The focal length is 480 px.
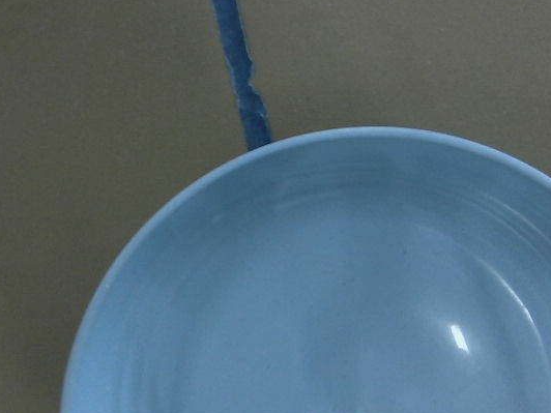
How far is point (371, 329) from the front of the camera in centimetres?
17.2

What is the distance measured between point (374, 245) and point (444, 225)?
25mm

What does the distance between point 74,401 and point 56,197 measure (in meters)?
0.072

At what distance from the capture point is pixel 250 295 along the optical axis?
0.566ft

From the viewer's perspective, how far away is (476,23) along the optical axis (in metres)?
0.172

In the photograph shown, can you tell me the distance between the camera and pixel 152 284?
161 millimetres

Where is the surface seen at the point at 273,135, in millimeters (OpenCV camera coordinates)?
(-1, -26, 175)

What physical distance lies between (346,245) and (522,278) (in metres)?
0.062

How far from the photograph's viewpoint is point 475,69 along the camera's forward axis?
17.2 centimetres

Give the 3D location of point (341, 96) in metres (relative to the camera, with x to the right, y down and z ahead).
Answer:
(0.024, -0.040, 0.174)

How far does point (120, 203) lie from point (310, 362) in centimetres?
9.0

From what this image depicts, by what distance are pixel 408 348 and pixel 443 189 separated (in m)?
0.058

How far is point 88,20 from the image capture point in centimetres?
17.6

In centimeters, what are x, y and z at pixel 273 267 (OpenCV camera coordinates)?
(-0.1, 2.2, 17.2)

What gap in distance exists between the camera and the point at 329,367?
17.3cm

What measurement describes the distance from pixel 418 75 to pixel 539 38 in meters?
0.045

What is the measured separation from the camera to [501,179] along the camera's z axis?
0.498 feet

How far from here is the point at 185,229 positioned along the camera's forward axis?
0.156 metres
